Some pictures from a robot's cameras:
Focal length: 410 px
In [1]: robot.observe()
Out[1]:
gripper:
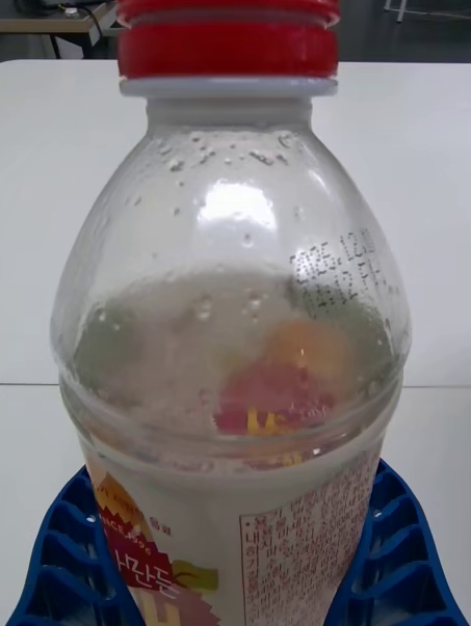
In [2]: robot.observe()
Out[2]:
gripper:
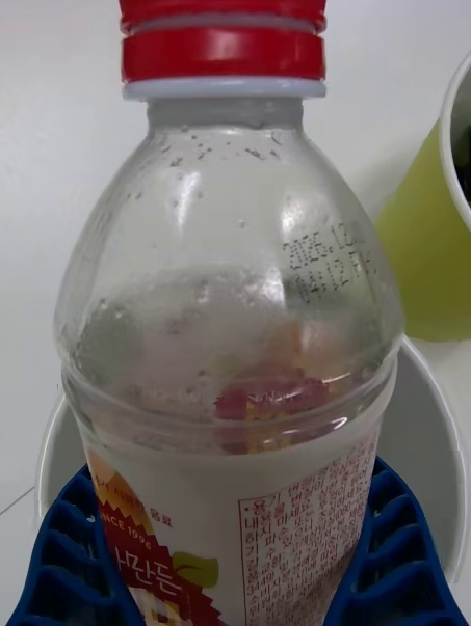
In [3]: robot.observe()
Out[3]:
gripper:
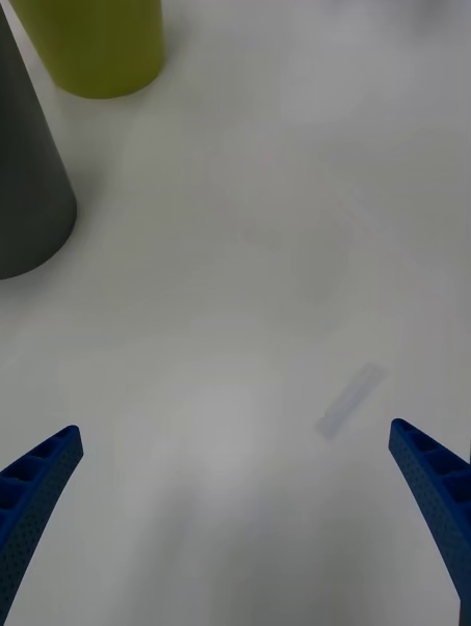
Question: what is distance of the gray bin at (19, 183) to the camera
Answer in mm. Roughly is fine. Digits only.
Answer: 337

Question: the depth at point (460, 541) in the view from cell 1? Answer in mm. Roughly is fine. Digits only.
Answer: 187

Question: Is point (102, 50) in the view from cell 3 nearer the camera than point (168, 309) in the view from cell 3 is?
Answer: no

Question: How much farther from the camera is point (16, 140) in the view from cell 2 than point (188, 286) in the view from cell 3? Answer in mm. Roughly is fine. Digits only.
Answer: 66

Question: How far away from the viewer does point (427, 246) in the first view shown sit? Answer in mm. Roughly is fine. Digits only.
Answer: 341

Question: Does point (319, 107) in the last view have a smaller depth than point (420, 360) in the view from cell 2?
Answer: no

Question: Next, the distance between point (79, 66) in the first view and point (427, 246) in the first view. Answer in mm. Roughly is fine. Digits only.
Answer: 630

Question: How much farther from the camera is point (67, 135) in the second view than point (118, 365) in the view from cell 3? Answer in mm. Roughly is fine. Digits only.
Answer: 103

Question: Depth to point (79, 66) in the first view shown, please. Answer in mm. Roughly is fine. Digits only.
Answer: 666

